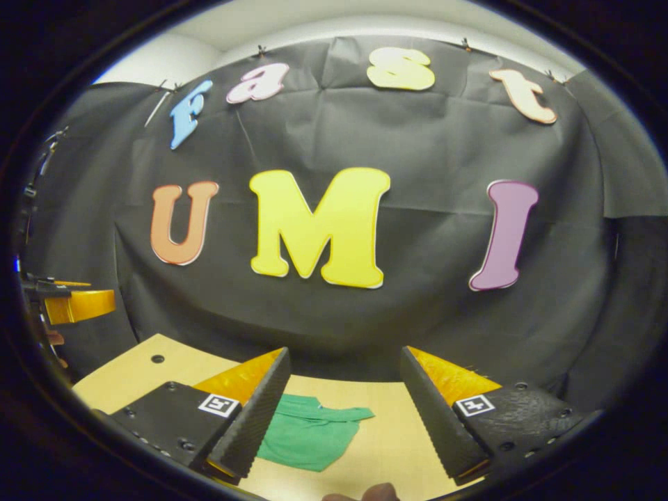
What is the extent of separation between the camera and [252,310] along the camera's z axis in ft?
1.921

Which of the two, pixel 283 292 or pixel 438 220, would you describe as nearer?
pixel 438 220

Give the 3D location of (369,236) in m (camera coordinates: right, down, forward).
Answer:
(0.082, -0.037, 0.506)

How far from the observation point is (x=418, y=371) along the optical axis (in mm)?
100

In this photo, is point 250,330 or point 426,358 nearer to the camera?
point 426,358

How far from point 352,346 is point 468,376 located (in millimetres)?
532

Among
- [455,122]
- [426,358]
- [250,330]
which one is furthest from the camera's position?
[250,330]

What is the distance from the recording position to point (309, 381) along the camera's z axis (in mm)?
558

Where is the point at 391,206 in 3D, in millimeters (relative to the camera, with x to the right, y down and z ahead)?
(129, -114, 486)

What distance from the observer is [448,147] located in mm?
448

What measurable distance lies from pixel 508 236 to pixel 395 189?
1.038 ft

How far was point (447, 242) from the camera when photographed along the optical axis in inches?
18.48

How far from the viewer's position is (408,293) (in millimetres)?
510

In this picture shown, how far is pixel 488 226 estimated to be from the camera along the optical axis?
17.23 inches

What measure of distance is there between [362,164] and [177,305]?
2.571 ft

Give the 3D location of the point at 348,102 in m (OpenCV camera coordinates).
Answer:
(0.032, -0.464, 0.487)

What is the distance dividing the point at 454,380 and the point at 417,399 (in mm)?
25

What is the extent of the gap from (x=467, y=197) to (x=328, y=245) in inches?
14.26

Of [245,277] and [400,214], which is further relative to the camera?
[245,277]

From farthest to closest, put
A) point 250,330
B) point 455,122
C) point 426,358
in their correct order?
point 250,330
point 455,122
point 426,358

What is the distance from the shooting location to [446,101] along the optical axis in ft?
1.416

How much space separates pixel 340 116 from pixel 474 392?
0.643 m

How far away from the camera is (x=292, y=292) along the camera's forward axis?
563 millimetres
